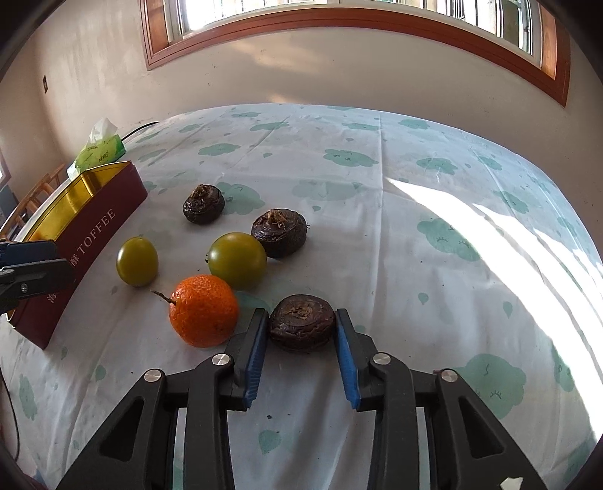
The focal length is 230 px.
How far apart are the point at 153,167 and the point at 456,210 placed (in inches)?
15.93

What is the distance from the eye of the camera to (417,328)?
0.399 ft

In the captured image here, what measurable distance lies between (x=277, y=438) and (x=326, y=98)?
744mm

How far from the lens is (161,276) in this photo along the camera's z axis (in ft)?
0.51

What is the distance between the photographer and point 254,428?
0.301 ft

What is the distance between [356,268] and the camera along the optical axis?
0.15m

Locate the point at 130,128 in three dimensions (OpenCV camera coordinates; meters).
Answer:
(-0.920, -0.695, 0.867)

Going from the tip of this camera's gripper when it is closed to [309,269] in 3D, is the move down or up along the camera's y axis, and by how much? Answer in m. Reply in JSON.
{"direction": "up", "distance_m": 0.028}

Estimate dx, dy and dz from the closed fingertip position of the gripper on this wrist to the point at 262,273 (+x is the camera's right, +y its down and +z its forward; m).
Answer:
(-0.023, -0.026, 0.005)

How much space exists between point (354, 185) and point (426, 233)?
8.4 cm

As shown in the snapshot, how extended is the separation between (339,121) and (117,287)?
394 mm

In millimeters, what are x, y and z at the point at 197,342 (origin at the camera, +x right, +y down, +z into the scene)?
(-52, 44, 105)

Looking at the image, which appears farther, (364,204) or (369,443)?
(364,204)

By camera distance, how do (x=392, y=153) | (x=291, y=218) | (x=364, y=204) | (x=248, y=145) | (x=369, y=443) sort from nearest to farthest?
(x=369, y=443) < (x=291, y=218) < (x=364, y=204) < (x=392, y=153) < (x=248, y=145)

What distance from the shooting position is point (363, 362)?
0.255 feet

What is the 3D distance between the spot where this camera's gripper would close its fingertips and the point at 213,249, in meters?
0.07

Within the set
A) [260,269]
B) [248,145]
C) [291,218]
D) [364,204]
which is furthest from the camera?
[248,145]

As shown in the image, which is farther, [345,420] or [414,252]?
[414,252]

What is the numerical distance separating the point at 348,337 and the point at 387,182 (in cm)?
18.1

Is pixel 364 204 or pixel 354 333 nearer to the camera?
pixel 354 333

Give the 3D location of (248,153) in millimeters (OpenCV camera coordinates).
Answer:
(-66, -134, 278)

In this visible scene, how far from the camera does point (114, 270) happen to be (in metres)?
0.16

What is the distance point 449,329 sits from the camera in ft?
0.39

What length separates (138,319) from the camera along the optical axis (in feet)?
0.44

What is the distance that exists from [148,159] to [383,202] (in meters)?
0.38

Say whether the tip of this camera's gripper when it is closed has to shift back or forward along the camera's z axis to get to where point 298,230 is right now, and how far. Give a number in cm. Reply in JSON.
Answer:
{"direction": "forward", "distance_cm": 2.3}

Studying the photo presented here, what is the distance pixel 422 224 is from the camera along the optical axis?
177mm
